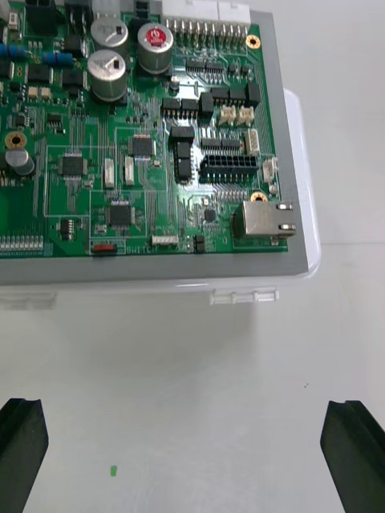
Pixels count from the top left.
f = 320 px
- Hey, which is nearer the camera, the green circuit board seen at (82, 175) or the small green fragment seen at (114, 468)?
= green circuit board
